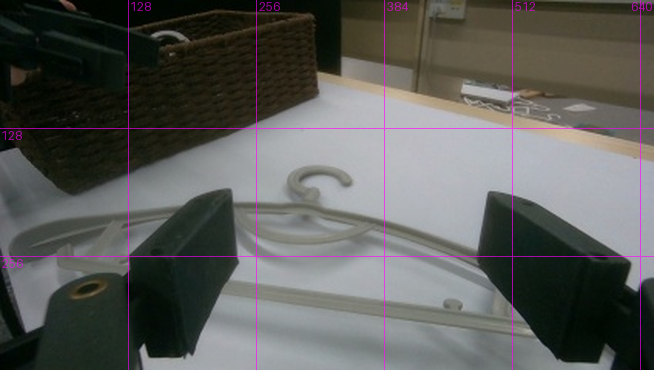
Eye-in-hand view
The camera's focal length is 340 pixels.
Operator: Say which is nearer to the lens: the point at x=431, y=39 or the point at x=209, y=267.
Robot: The point at x=209, y=267
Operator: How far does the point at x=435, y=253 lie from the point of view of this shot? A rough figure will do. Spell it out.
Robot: Two hundred sixty-one millimetres
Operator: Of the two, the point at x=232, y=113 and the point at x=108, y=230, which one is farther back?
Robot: The point at x=232, y=113
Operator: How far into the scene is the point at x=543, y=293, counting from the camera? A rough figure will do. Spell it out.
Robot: Eighty millimetres
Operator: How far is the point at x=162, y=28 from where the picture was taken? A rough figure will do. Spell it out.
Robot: Five hundred seventy-one millimetres
